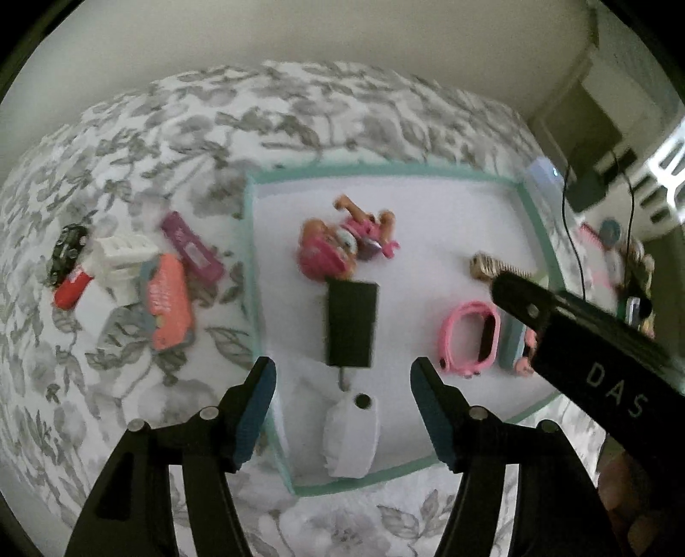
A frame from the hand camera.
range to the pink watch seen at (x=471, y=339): 19.8 centimetres
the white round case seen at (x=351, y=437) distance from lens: 12.6 centimetres
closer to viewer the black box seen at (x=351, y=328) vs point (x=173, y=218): The black box seen at (x=351, y=328)
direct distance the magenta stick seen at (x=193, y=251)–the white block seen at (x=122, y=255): 5.9 centimetres
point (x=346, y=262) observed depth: 17.4 centimetres
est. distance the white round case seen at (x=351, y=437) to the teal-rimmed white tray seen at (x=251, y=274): 11.7 centimetres
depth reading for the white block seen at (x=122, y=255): 13.6 centimetres
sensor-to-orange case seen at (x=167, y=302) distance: 15.6 centimetres
